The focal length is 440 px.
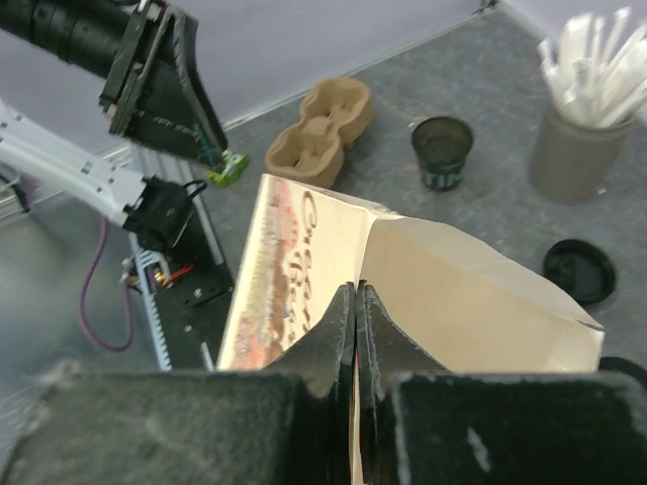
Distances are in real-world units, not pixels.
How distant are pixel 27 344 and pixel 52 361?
0.188 feet

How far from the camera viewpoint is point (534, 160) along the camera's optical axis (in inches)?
24.67

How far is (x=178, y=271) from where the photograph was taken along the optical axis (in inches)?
26.90

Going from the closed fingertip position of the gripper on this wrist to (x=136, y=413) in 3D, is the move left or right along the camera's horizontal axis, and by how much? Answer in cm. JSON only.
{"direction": "left", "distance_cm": 2.5}

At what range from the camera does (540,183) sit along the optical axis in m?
0.63

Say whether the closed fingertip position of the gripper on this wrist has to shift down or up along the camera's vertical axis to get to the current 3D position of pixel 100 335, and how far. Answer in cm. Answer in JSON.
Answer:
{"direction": "down", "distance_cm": 12.0}

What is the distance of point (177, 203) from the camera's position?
60.8 centimetres

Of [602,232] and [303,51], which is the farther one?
[303,51]

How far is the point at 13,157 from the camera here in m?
0.52

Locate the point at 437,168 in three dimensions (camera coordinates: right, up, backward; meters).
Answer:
(0.164, 0.107, -0.615)

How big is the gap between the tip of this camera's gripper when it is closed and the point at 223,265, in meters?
0.57

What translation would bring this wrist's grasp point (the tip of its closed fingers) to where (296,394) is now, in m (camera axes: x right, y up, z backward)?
(-0.014, 0.004, 0.112)

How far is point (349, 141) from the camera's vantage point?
2.363ft

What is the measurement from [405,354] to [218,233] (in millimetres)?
666

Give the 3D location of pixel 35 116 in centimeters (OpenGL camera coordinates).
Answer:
(-48.6, 21.4, -78.3)

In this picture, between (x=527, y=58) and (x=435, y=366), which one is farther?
(x=527, y=58)

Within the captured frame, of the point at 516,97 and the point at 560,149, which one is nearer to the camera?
the point at 560,149

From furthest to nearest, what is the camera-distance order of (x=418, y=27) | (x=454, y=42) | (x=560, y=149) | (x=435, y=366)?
(x=418, y=27) → (x=454, y=42) → (x=560, y=149) → (x=435, y=366)

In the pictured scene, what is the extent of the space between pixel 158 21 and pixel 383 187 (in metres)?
0.45

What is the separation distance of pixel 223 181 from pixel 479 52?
0.55 meters

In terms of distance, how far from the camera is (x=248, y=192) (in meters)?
0.76

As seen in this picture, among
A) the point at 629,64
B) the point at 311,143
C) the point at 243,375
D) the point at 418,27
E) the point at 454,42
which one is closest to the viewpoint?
the point at 243,375

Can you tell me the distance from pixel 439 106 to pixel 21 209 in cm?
78.0

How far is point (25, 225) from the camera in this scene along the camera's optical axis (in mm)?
816

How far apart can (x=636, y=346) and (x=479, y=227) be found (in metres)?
0.25

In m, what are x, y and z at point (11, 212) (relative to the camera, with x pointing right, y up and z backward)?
(-0.564, 0.054, -0.841)

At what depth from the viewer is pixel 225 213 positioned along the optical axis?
743mm
